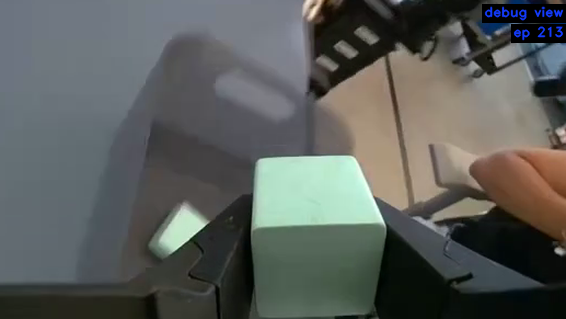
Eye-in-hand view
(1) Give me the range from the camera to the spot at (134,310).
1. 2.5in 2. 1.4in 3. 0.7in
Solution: 2
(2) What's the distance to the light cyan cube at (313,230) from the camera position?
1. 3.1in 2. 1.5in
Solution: 1
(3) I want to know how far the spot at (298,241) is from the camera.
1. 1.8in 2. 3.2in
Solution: 2
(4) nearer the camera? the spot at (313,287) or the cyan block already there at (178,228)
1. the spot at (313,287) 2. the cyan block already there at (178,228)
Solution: 1
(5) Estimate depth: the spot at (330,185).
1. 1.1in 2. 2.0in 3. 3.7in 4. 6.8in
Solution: 3
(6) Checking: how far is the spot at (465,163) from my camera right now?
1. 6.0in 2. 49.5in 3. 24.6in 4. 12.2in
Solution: 3
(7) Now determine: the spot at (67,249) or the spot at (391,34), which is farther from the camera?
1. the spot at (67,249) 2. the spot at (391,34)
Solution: 2
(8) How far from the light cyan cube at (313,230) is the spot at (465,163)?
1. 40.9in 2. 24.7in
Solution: 2
